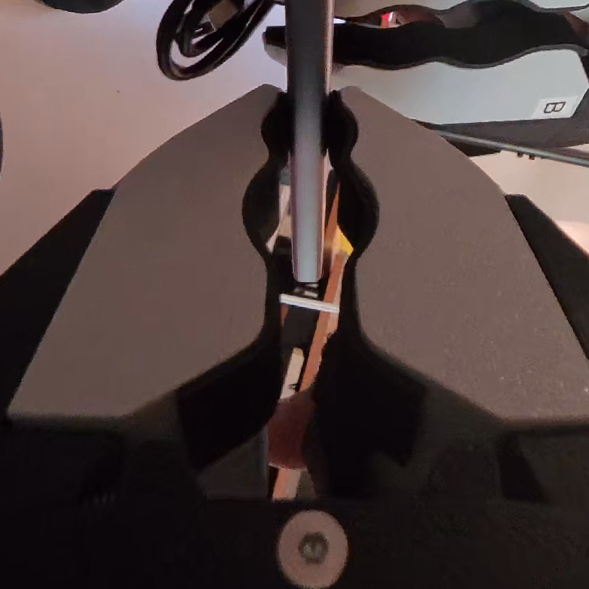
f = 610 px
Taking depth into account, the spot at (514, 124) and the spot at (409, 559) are 0.142 m apart.
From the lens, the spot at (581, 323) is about 0.077 m away.
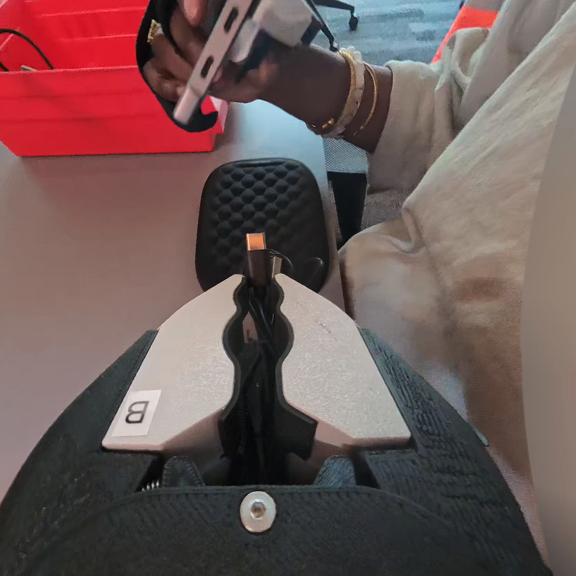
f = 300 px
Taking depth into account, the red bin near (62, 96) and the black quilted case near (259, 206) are 0.239 m apart.
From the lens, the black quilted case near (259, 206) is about 0.312 m away.
